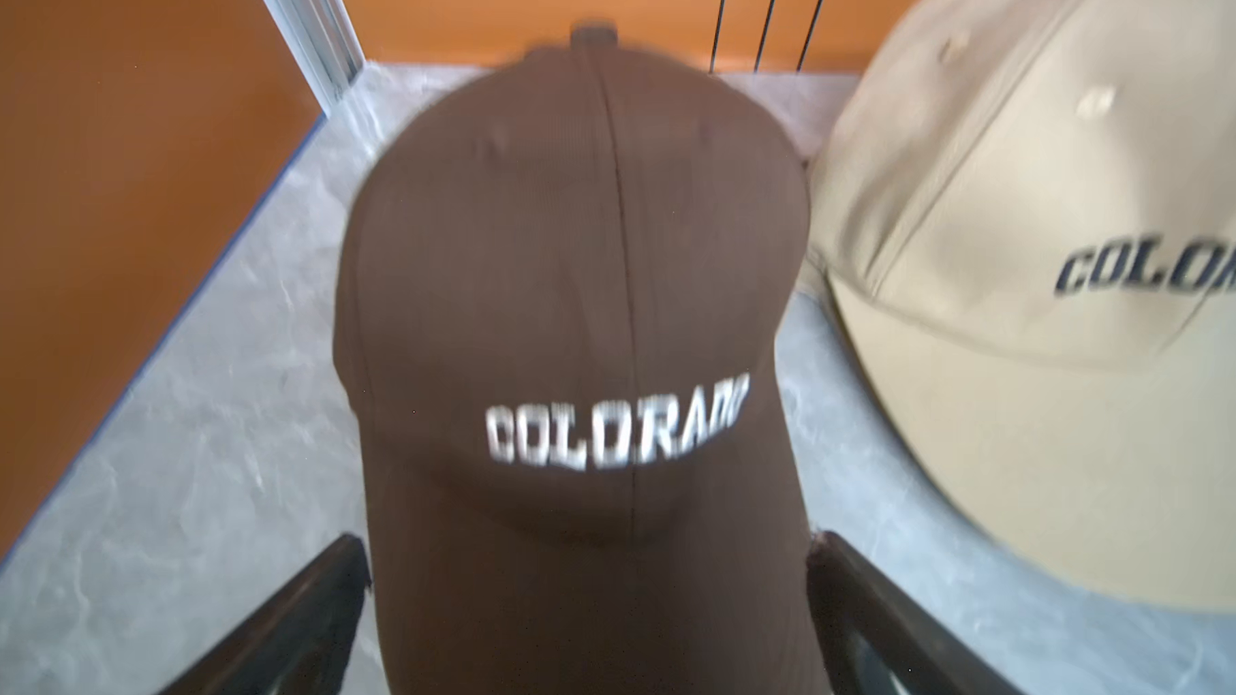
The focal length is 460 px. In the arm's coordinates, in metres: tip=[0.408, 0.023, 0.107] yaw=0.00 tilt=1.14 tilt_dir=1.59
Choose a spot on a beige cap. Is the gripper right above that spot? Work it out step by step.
Beige cap: pixel (1047, 181)
Where the gripper would land: (597, 613)
Offset right in the picture ≈ 0.162 m
Offset up in the picture ≈ 0.111 m
Picture right, in the arm's axes = (cos(yaw), sin(yaw)) = (cos(0.00), sin(0.00)) = (1.000, 0.000)
Picture up, in the arm's axes = (-sin(yaw), cos(yaw)) = (0.000, 1.000)
Move = offset right * picture right + offset up * picture up = 0.162 * (1.000, 0.000) + 0.111 * (0.000, 1.000) = (0.162, 0.111) m
Target = tip + move = (0.408, 0.023) + (0.162, 0.111) = (0.570, 0.134) m
Distance to move = sqrt(0.162^2 + 0.111^2) = 0.196 m
Lined up (within 0.02 m)? 0.196 >= 0.02, so no
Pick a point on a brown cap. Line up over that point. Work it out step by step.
Brown cap: pixel (573, 253)
Where the gripper would land: (597, 613)
Offset right in the picture ≈ -0.003 m
Offset up in the picture ≈ 0.056 m
Picture right, in the arm's axes = (cos(yaw), sin(yaw)) = (cos(0.00), sin(0.00)) = (1.000, 0.000)
Picture up, in the arm's axes = (-sin(yaw), cos(yaw)) = (0.000, 1.000)
Move = offset right * picture right + offset up * picture up = -0.003 * (1.000, 0.000) + 0.056 * (0.000, 1.000) = (-0.003, 0.056) m
Target = tip + move = (0.408, 0.023) + (-0.003, 0.056) = (0.405, 0.079) m
Distance to move = sqrt((-0.003)^2 + 0.056^2) = 0.056 m
Lined up to begin with (within 0.02 m)? 0.056 >= 0.02, so no
